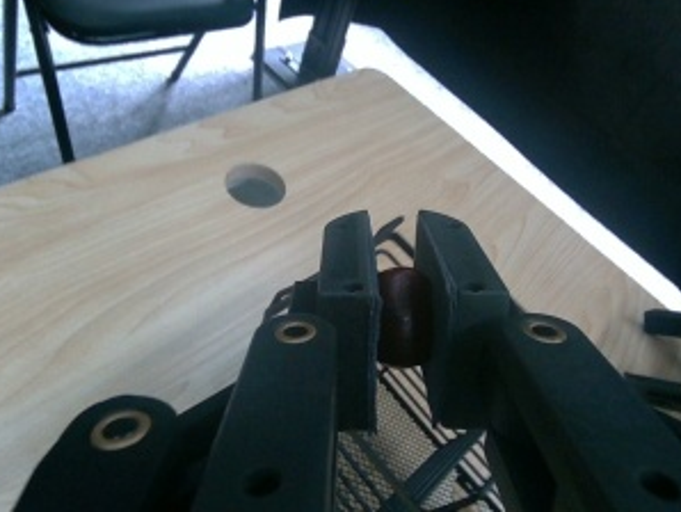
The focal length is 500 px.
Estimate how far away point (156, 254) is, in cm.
34.3
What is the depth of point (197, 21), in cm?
86.9
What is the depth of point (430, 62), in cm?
147.3
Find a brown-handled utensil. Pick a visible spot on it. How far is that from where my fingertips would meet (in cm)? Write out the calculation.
Where the fingertips would meet: pixel (387, 271), depth ≈ 11.4 cm
Brown-handled utensil: pixel (403, 312), depth ≈ 9.1 cm
Forward = object depth − fingertip depth = 9.1 − 11.4 = -2.3 cm
Right of the fingertips ≈ 0.1 cm
Down from the fingertips ≈ 0.6 cm
Total distance = √(forward² + right² + down²) = √((-2.3)² + 0.1² + 0.6²) = 2.4 cm
